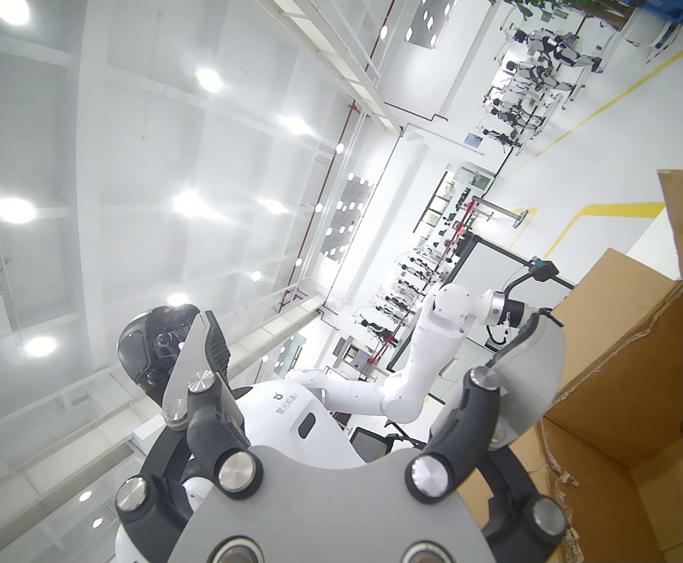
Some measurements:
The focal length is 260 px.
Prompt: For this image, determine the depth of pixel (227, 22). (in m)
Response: About 2.64 meters

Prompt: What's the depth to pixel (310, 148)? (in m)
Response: About 4.47 meters

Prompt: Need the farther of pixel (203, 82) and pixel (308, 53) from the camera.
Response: Pixel (308, 53)

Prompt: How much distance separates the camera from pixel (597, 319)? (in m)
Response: About 0.34 meters

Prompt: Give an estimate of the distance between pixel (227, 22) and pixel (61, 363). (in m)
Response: About 4.27 meters

